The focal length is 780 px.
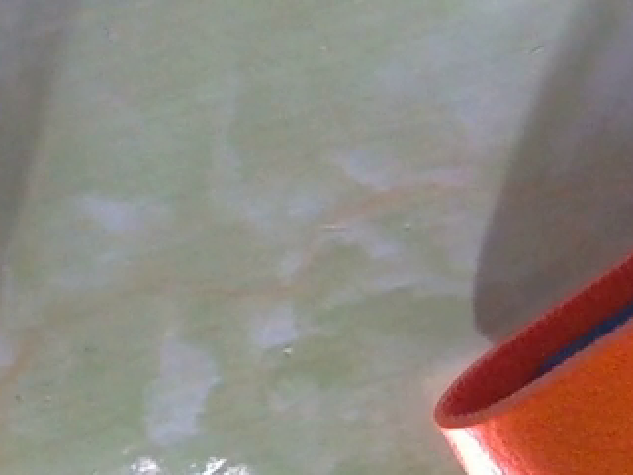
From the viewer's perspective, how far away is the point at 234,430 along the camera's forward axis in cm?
10.2

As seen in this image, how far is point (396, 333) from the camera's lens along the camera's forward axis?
100mm

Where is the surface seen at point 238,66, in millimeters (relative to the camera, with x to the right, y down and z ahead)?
(-9, -20, 90)

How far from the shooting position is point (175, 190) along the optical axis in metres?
0.093

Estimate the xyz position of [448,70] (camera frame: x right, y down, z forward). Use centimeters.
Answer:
(1.6, -2.0, 9.2)

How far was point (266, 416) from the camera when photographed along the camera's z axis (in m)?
0.101

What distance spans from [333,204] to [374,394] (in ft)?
0.083

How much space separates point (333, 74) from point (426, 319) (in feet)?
0.108

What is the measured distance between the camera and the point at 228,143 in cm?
9.2

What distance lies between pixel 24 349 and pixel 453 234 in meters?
0.055

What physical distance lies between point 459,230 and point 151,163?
0.127 ft

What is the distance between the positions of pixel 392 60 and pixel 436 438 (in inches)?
1.93

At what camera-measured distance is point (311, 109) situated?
92 mm

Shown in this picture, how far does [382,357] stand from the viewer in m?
0.101

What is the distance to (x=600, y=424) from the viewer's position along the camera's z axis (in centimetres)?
9.0

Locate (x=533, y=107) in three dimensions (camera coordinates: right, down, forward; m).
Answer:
(0.027, -0.016, 0.094)

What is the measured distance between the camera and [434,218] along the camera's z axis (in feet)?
0.317
